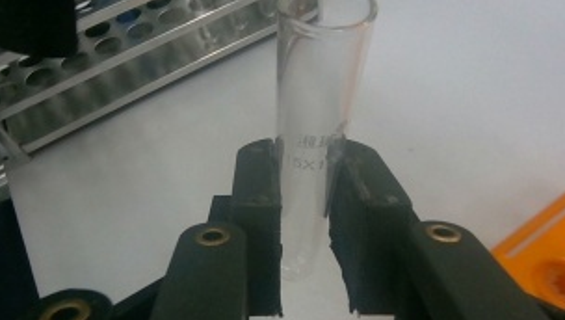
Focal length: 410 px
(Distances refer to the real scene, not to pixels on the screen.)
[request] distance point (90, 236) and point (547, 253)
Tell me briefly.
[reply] Looks like 21.6 centimeters.
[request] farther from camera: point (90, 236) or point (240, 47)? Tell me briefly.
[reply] Point (240, 47), I'd say.
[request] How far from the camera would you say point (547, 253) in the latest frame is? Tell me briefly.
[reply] Depth: 13.8 centimeters.
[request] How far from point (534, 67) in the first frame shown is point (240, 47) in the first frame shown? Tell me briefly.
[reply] 19.9 centimeters or so.
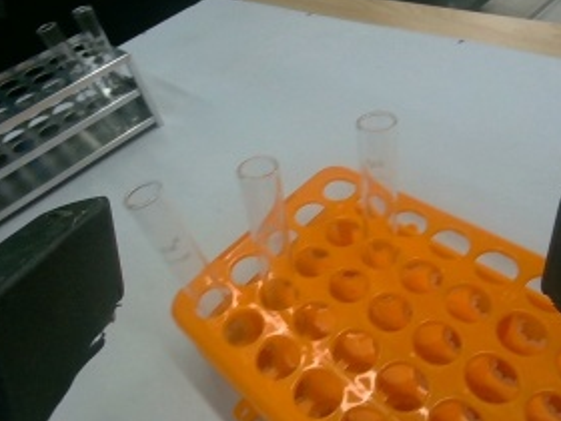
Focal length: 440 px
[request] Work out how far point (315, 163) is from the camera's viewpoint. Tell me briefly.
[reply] Maybe 33.4 centimeters.
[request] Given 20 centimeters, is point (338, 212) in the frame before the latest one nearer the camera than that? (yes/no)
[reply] yes
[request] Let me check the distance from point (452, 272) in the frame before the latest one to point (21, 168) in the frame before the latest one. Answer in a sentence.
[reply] It comes to 28.2 centimeters.
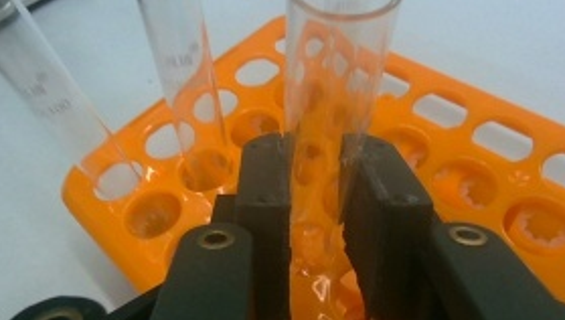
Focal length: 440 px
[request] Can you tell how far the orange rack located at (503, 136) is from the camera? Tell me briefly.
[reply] Approximately 14.9 centimeters.
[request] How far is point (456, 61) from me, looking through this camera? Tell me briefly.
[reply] 23.3 centimeters or so.
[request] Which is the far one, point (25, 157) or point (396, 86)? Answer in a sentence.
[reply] Point (25, 157) is further away.
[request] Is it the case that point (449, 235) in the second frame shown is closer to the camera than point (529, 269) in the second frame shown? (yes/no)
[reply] no
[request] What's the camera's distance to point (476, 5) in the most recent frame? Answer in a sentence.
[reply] The depth is 26.0 centimeters.
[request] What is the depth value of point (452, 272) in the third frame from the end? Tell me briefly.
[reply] Roughly 6.3 centimeters from the viewpoint.
